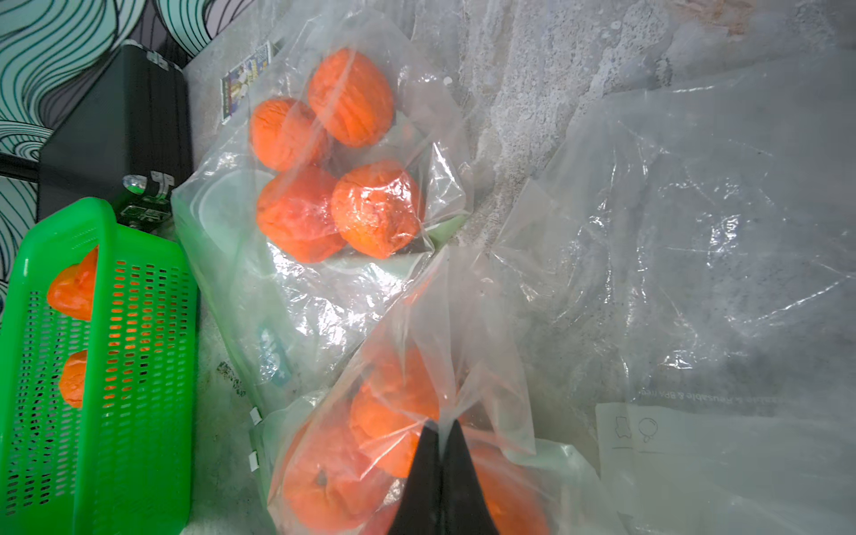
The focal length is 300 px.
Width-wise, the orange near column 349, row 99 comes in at 0.059 m.
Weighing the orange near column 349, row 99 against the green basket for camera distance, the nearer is the orange.
